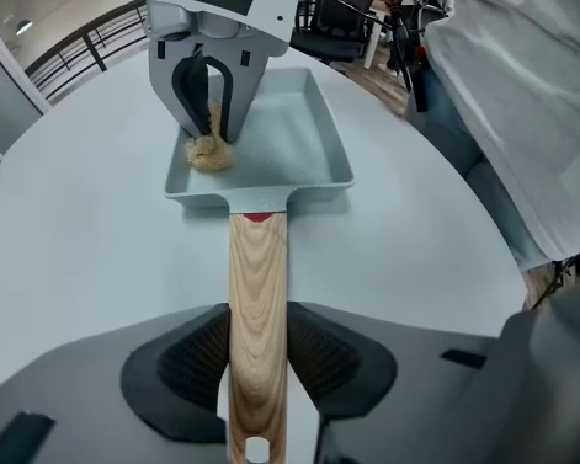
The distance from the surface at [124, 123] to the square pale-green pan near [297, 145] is 29 cm.
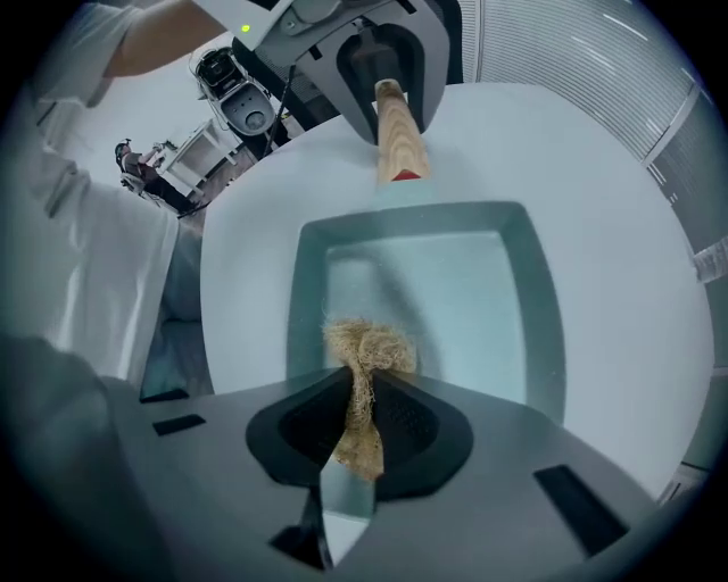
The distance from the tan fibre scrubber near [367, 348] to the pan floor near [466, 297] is 8 cm.
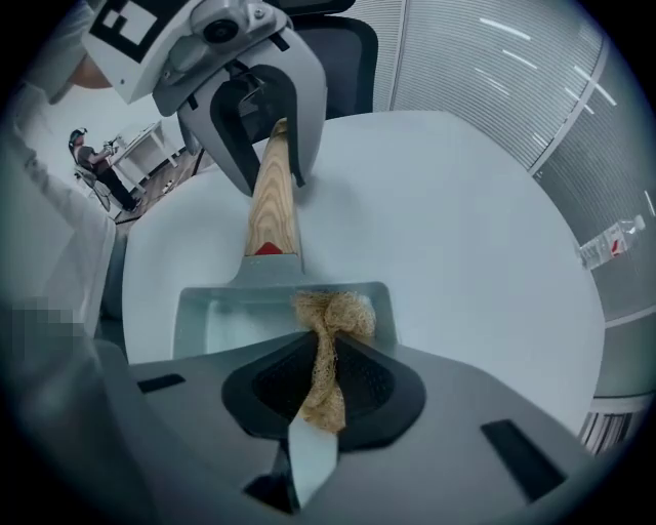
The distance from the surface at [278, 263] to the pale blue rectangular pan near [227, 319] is 8 cm.
